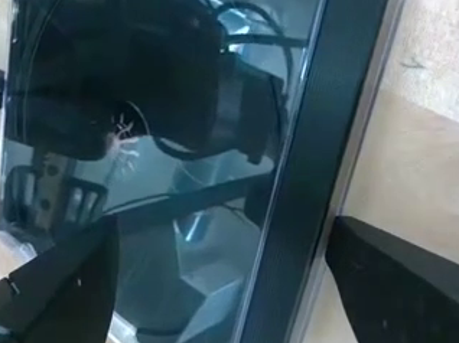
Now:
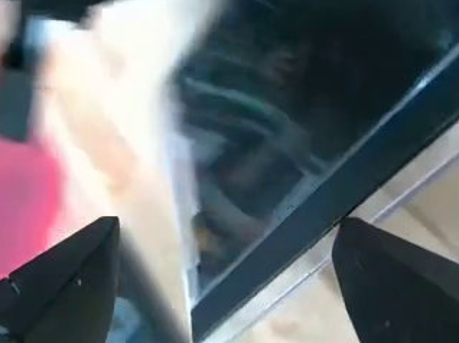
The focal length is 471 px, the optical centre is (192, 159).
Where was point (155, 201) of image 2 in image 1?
out of view
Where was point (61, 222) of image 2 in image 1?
out of view
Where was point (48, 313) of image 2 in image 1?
on the gripper
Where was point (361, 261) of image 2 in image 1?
on the gripper
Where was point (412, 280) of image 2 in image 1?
on the gripper
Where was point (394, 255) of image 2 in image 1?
on the gripper
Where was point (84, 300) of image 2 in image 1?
on the gripper
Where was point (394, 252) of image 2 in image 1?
on the gripper
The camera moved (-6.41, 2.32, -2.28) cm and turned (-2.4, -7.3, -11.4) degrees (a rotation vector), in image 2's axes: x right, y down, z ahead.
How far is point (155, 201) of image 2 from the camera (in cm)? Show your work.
Match in image 1: out of view, so can't triangulate
Depth by eye ≈ 27.2 cm
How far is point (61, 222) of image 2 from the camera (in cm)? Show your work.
Match in image 1: out of view, so can't triangulate
Depth by eye ≈ 36.3 cm
